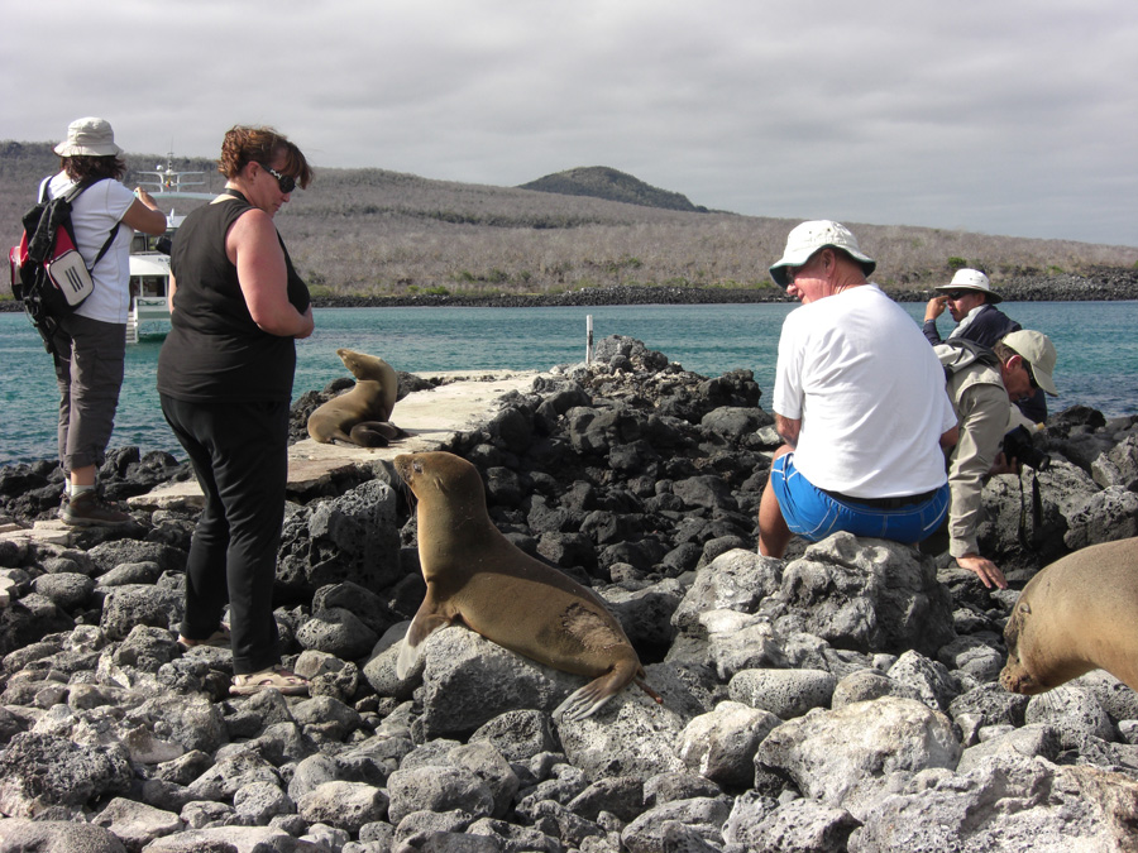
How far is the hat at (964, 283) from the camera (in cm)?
670.0
